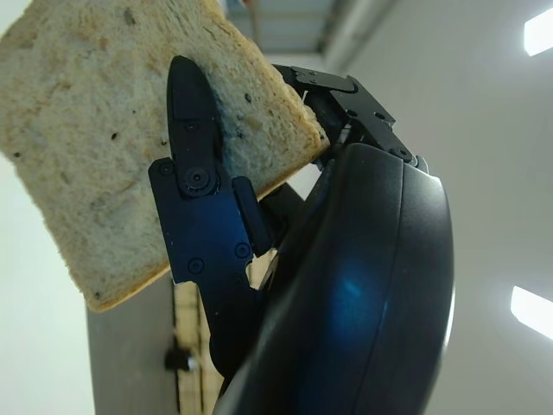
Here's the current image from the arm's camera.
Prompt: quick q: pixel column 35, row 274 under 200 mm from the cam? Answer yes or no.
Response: no

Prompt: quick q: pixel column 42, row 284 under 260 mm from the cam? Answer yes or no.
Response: no

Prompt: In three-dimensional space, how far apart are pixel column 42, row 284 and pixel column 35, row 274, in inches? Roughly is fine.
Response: My estimate is 1 in.

